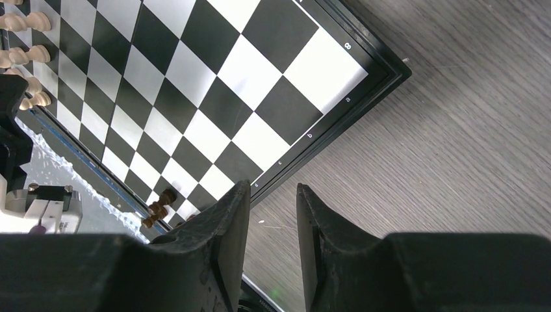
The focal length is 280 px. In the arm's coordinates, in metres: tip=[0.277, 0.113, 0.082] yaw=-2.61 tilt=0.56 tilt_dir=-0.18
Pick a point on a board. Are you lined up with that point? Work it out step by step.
Board: at (199, 88)
Going straight down, the gripper lands at: (305, 146)
Error right in the picture: about -0.084 m
Error up in the picture: about 0.029 m
Picture right, in the arm's axes = (cos(yaw), sin(yaw)) = (cos(-2.61), sin(-2.61)) = (-0.862, -0.507)
Picture up, in the arm's axes = (-sin(yaw), cos(yaw)) = (0.507, -0.862)
Move = error right * picture right + error up * picture up = -0.084 * (-0.862, -0.507) + 0.029 * (0.507, -0.862) = (0.087, 0.018) m
Goal = tip + move = (0.277, 0.113) + (0.087, 0.018) = (0.364, 0.131) m
Length of the move = sqrt(0.087^2 + 0.018^2) = 0.089 m
Lined up (within 0.02 m)? 0.089 >= 0.02, so no
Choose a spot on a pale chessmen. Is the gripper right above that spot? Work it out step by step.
Pale chessmen: at (14, 23)
Going straight down, the gripper lands at: (305, 146)
Error right in the picture: about -0.292 m
Error up in the picture: about 0.065 m
Picture right, in the arm's axes = (cos(yaw), sin(yaw)) = (cos(-2.61), sin(-2.61)) = (-0.862, -0.507)
Picture up, in the arm's axes = (-sin(yaw), cos(yaw)) = (0.507, -0.862)
Move = error right * picture right + error up * picture up = -0.292 * (-0.862, -0.507) + 0.065 * (0.507, -0.862) = (0.285, 0.092) m
Goal = tip + move = (0.277, 0.113) + (0.285, 0.092) = (0.562, 0.205) m
Length of the move = sqrt(0.285^2 + 0.092^2) = 0.299 m
Lined up (within 0.02 m)? 0.299 >= 0.02, so no
